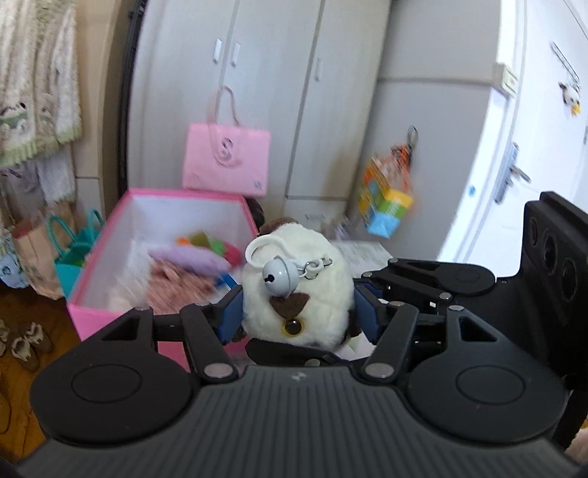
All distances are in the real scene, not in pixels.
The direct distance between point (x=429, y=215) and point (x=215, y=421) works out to 971 millimetres.
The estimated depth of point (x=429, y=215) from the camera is 882 millimetres.
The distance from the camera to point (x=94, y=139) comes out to 906 millimetres.
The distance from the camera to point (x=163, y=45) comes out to 769 millimetres.
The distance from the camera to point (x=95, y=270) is 235 millimetres.
